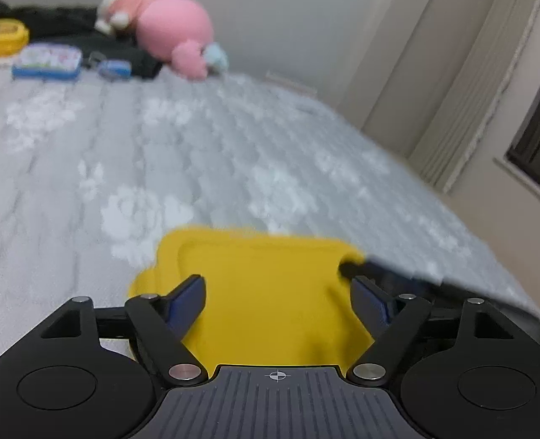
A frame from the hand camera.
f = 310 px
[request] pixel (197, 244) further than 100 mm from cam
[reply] yep
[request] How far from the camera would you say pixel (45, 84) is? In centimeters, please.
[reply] 43.2 cm from the camera.
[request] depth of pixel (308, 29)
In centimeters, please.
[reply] It's about 114.6 cm away.
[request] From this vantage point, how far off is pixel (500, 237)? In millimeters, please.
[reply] It's roughly 1331 mm from the lens.
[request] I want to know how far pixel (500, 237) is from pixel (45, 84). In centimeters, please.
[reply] About 189.5 cm, straight-line.
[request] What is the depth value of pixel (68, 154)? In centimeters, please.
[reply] Its depth is about 31.9 cm.
